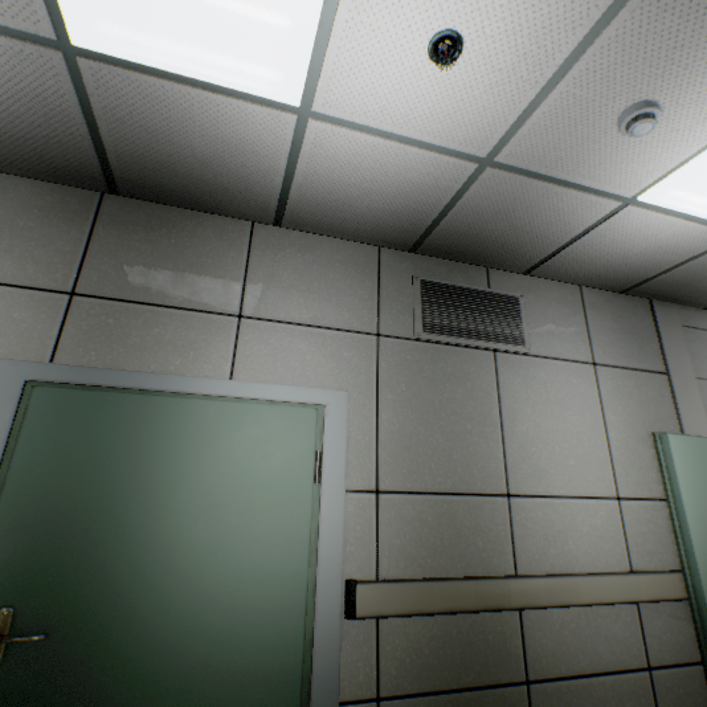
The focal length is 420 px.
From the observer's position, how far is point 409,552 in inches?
99.9

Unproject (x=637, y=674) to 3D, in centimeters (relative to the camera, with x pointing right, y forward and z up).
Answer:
(177, 275, -199)

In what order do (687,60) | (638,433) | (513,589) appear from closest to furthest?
1. (687,60)
2. (513,589)
3. (638,433)

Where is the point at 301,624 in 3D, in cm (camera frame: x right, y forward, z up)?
(-27, 226, -139)

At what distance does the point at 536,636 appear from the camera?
2.63m

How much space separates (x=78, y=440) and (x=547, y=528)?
2847 mm

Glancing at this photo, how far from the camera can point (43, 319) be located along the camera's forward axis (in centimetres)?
230

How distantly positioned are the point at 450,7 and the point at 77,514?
2.74 metres

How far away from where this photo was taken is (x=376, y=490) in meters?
2.58

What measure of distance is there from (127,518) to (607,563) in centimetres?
298

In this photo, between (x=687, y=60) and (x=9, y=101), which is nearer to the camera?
(x=687, y=60)

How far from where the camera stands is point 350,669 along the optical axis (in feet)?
7.48

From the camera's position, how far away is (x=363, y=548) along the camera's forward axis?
247 centimetres

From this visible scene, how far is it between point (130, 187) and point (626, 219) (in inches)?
123

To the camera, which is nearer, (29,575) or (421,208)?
(29,575)

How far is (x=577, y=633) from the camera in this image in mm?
2707

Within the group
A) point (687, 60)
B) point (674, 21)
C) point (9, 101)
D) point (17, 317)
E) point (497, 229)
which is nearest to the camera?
point (674, 21)

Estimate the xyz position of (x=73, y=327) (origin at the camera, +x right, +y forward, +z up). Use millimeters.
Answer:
(-1542, 2335, 149)

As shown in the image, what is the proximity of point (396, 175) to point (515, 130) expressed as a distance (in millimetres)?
650

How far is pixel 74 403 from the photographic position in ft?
7.31

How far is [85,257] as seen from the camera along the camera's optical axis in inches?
96.7

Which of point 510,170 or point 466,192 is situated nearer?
point 510,170

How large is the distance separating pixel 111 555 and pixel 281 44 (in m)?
2.43
